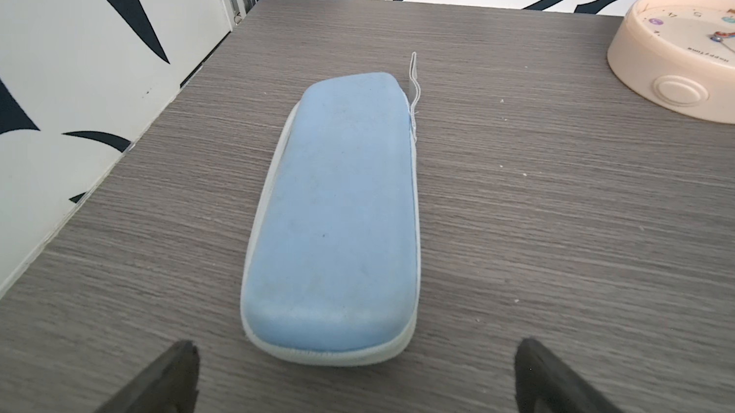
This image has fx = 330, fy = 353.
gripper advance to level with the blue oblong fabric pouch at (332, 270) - 2 inches
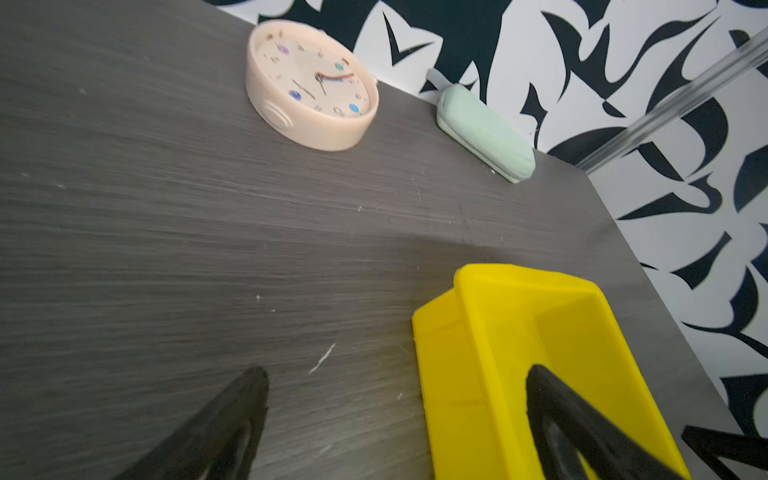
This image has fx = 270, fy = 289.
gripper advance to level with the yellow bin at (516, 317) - 6 inches
